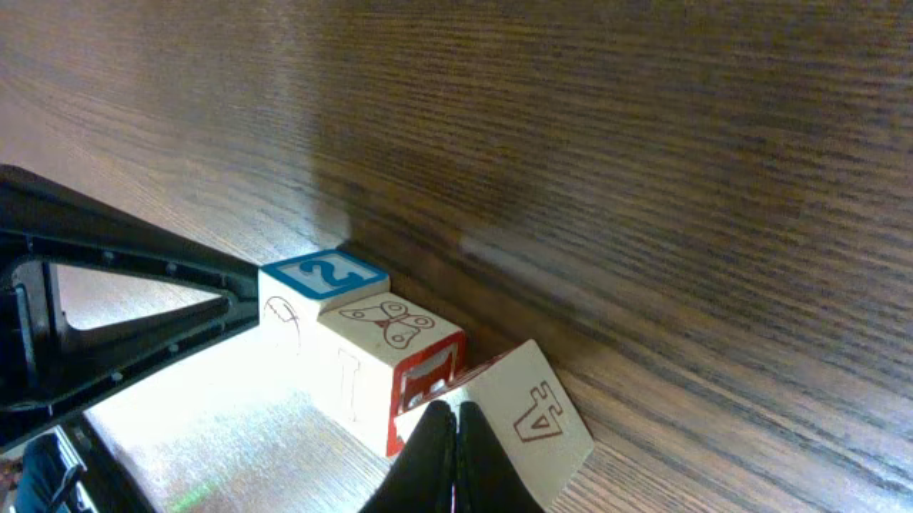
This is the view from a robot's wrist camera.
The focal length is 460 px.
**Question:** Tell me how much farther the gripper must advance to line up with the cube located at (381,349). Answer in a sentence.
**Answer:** Ignoring sideways offset, the cube located at (381,349) is ahead of the fingertips along the gripper's axis by 23 mm.

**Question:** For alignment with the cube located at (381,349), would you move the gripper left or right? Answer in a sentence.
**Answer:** To grasp the cube located at (381,349), the jaws have to slide left.

